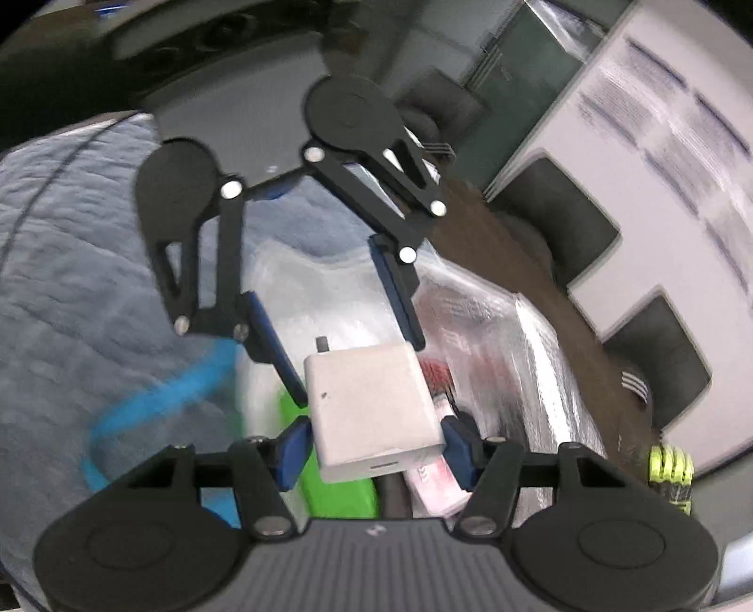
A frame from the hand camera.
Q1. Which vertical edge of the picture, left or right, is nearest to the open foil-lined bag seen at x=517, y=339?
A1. right

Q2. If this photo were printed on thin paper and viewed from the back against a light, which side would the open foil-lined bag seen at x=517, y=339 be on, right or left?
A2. left

